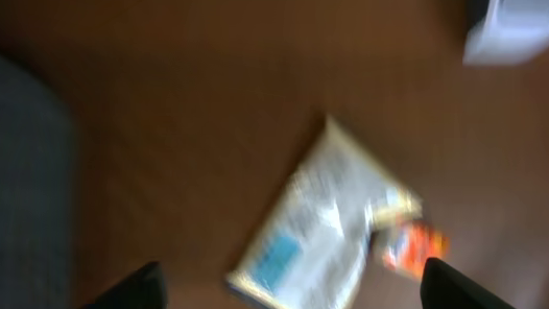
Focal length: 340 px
(1) Dragging the mouse pointer from the snack packet seen at (x=407, y=242) to the pale foil packet seen at (x=301, y=267) in this image, which way would it move, left or right?
Solution: Left.
(2) If the robot finishes with the pale foil packet seen at (x=301, y=267) and moves on to the snack packet seen at (x=407, y=242), is its sideways motion in the image to the right or left?
Solution: Right.
